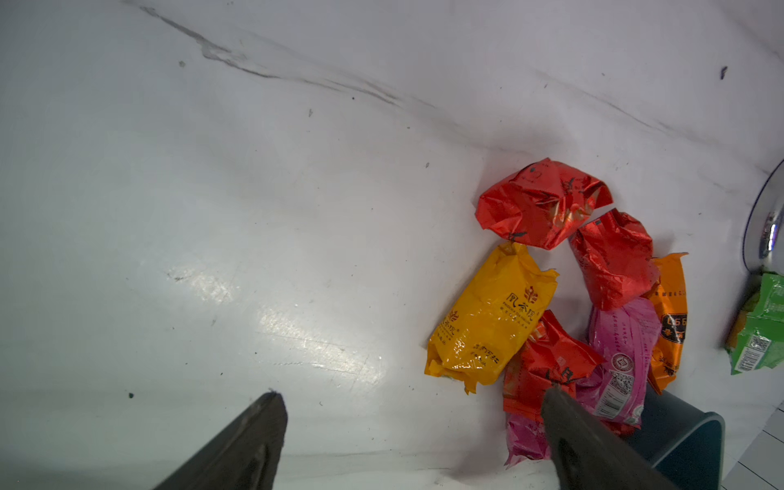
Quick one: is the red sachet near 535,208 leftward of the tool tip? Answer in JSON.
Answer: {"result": false}
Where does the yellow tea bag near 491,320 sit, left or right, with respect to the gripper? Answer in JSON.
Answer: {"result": "right"}
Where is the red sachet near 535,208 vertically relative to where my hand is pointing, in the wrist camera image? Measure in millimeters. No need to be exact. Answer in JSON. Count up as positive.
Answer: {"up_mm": 30}
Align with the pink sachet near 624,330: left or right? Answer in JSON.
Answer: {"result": "right"}
